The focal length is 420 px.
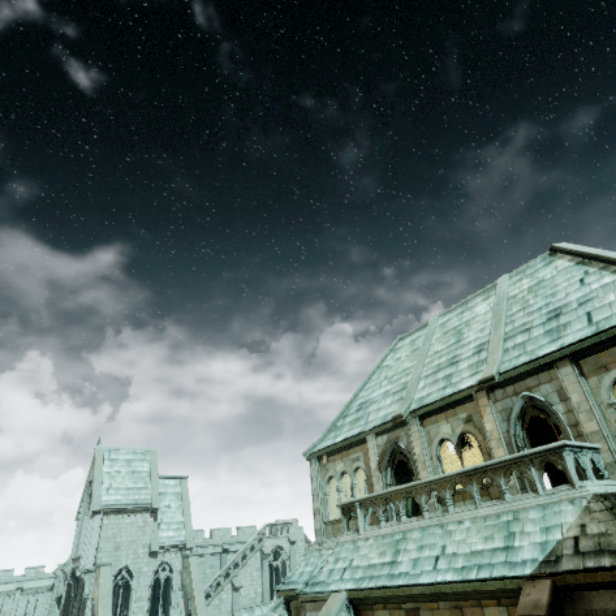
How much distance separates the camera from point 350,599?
1356 cm

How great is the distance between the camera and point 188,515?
4189 cm

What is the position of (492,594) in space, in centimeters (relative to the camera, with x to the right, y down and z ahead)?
(446, 682, 1008)

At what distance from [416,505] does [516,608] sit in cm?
1568

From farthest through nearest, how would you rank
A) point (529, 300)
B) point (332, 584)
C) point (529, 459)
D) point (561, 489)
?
point (529, 300)
point (332, 584)
point (529, 459)
point (561, 489)

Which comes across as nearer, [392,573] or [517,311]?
[392,573]

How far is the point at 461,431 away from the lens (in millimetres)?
15466

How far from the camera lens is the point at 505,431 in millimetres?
13961

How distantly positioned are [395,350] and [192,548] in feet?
96.7

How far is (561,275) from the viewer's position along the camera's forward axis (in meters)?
16.1

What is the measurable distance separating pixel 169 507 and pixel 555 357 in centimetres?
3944

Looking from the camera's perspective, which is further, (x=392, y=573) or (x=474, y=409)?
(x=474, y=409)

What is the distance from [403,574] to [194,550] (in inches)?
1444

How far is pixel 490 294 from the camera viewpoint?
64.7 ft

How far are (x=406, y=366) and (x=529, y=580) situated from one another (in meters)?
12.3

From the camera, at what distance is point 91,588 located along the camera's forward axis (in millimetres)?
35096

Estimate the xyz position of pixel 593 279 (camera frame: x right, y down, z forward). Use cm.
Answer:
(1044, -103, 1431)

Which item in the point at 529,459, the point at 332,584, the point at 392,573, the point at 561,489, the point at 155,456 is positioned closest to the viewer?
the point at 561,489

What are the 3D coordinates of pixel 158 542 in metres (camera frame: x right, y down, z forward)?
(-12.64, 20.09, 38.68)

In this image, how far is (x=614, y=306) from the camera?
41.1 feet

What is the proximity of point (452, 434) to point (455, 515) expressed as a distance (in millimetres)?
3758

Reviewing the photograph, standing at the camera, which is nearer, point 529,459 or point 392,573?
point 529,459

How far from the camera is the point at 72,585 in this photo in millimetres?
37723
